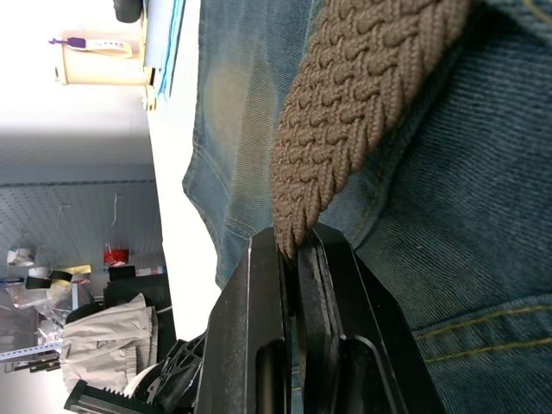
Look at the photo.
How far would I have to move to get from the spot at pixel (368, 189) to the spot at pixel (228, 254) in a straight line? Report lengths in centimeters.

21.0 cm

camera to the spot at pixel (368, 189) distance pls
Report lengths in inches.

4.5 in

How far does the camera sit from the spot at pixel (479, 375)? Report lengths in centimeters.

8.9 cm

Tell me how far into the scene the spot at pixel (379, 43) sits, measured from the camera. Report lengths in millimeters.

65 mm

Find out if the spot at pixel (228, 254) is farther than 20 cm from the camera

yes

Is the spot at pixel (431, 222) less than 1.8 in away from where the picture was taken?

no

